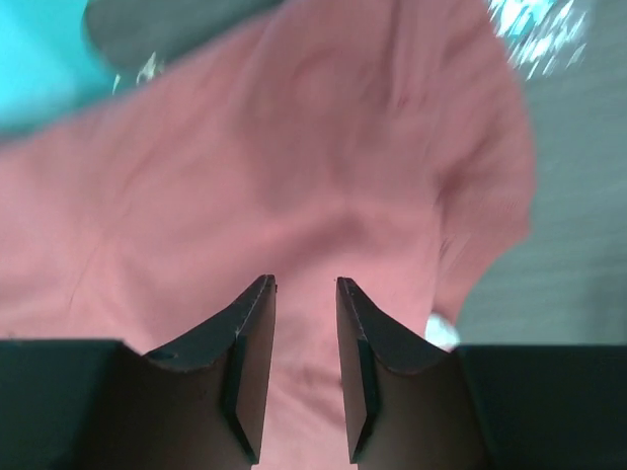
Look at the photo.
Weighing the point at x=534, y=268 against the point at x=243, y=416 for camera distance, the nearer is the point at x=243, y=416.
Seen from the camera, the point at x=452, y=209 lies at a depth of seventeen centimetres.
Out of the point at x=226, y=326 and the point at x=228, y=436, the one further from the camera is the point at x=226, y=326.
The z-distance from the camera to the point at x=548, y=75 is fourteen centimetres.
